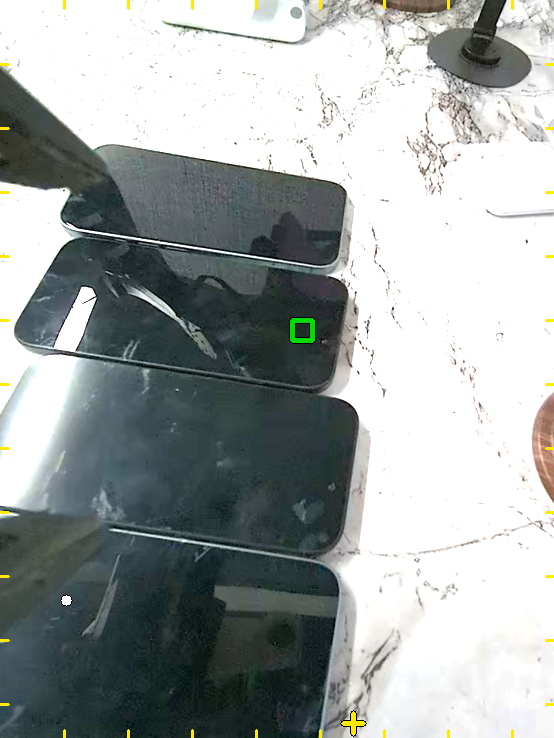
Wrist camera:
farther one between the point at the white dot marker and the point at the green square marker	the point at the green square marker
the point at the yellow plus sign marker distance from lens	18.3 centimeters
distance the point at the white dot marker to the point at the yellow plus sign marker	11.0 centimeters
